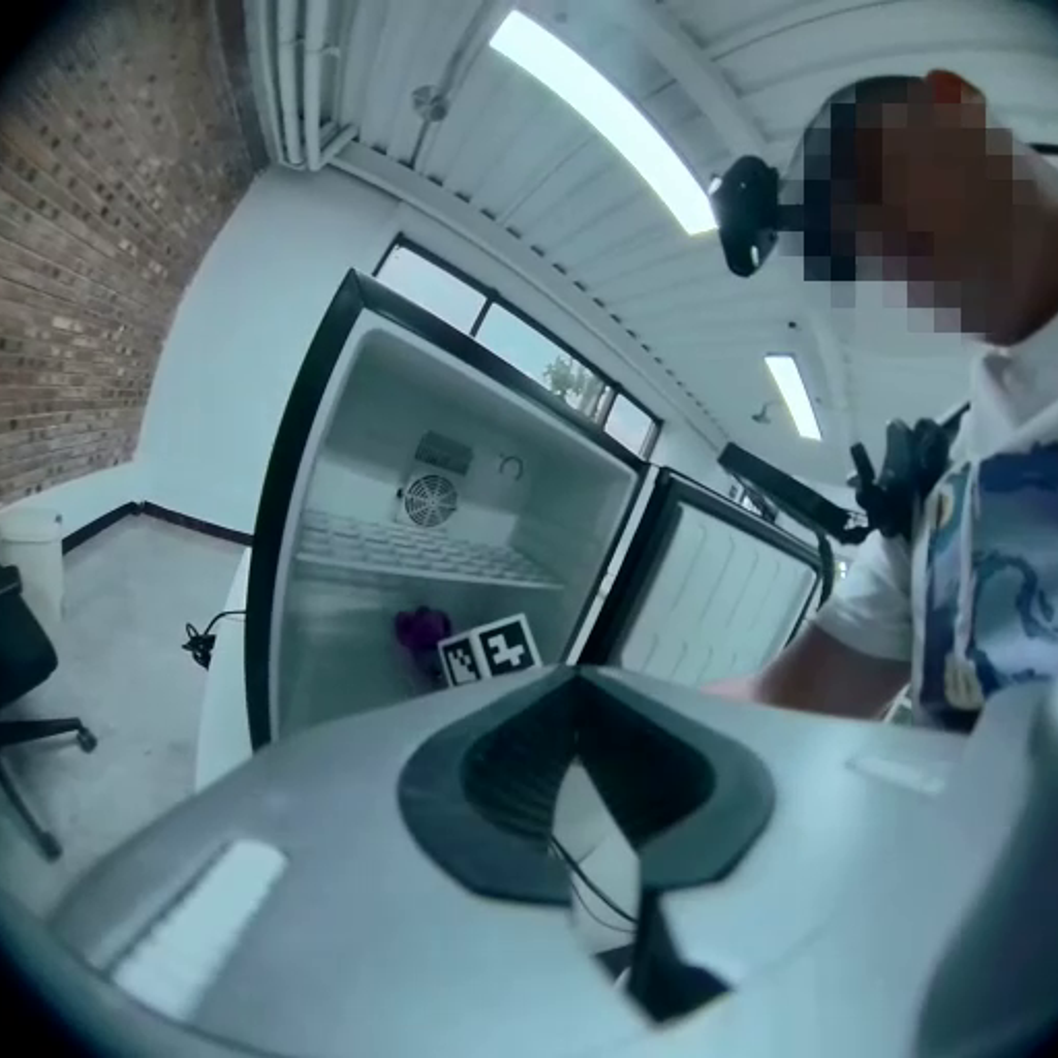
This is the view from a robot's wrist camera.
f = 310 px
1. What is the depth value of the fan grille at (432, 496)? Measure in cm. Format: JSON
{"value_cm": 43.4}
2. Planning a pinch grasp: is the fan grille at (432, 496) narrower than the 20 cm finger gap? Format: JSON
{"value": true}
